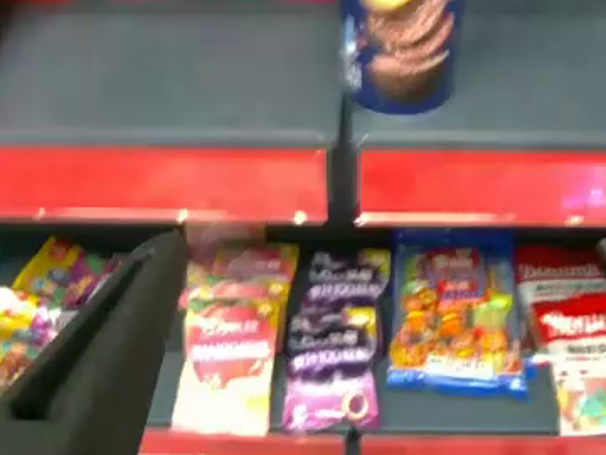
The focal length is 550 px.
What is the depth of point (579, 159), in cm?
29.0
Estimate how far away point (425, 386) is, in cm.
63.6
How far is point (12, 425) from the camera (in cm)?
7.6
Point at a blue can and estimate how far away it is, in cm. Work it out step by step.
Position in the image: (403, 41)
Edges: (342, 39), (455, 39)
Size in the image = 455 - 342 = 113 px
True size ~ 5.8 cm
Depth = focal length * true size / size in the image = 550 * 5.8 / 113 = 28.2 cm
